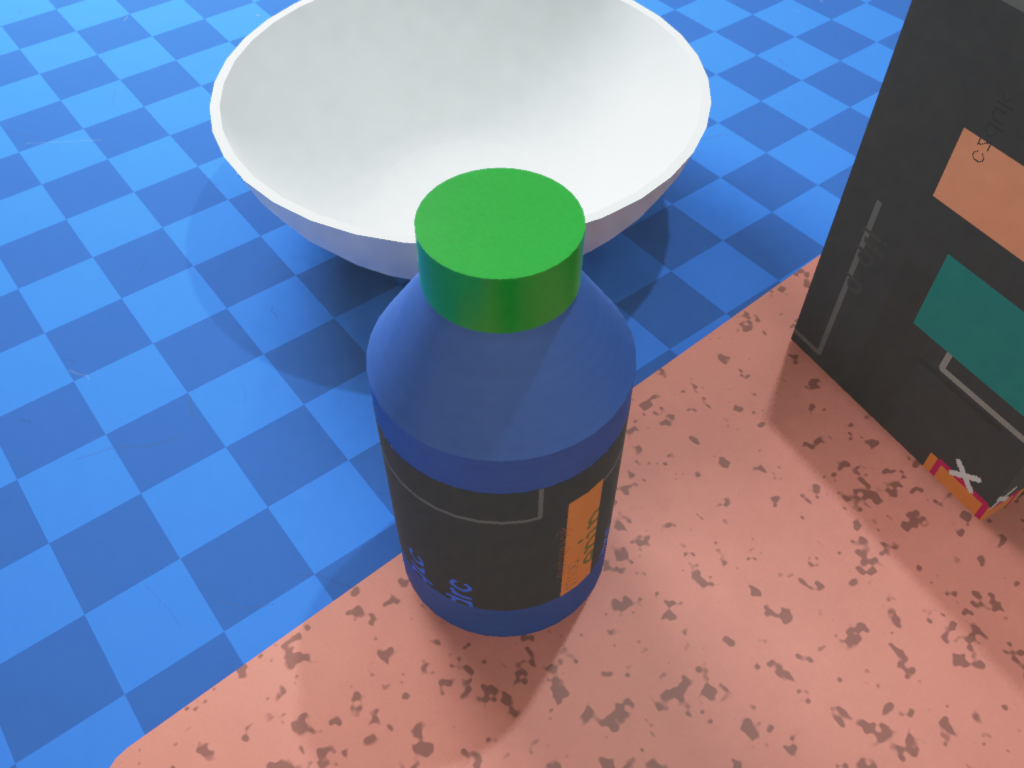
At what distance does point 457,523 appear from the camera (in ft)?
0.60

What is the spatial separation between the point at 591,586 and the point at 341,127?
8.15 inches

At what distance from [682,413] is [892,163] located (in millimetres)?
90

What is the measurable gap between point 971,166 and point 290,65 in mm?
235

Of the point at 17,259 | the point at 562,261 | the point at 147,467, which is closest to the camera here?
the point at 562,261

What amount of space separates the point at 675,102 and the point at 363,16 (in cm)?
12.8

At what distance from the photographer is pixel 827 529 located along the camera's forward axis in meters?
0.24

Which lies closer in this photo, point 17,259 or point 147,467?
point 147,467

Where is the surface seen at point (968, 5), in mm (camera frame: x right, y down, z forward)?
(97, -81, 189)

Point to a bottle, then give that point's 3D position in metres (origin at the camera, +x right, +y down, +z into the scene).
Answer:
(501, 404), at (-0.002, 0.004, 0.160)

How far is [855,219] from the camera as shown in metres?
0.24

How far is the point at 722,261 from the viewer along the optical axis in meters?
0.31

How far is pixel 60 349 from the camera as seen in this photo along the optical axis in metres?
0.29

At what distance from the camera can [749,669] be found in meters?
0.22

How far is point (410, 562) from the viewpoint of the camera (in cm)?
21.8

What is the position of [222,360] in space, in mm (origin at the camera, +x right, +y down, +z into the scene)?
(-92, -8, 283)

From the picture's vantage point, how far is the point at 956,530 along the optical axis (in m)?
0.24

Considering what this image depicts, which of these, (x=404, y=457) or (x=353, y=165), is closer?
(x=404, y=457)
